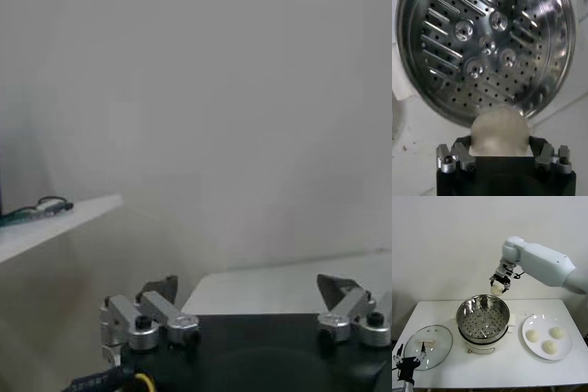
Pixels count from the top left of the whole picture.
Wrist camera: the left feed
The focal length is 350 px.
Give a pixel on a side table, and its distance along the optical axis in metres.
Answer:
[3,240], 0.452 metres

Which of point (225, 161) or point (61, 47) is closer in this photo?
point (225, 161)

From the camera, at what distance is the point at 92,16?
0.717m

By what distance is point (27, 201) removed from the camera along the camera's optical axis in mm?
868

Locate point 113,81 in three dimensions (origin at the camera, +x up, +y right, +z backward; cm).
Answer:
(23.2, -16.5, -73.0)

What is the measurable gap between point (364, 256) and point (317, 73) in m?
0.343

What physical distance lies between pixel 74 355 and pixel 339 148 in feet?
2.655

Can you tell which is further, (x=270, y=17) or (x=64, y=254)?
(x=64, y=254)

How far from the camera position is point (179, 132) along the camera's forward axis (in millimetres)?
704

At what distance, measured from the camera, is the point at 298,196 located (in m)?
0.649

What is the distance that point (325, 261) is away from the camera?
0.639 metres

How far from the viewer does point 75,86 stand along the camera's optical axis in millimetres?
762

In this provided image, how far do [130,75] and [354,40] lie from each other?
0.423 meters

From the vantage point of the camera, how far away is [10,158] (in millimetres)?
858

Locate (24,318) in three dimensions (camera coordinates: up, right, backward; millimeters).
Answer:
(-320, -441, -948)

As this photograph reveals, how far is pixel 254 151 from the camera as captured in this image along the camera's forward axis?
66.1 cm

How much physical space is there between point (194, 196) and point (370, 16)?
17.67 inches

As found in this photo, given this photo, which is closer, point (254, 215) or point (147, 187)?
point (254, 215)
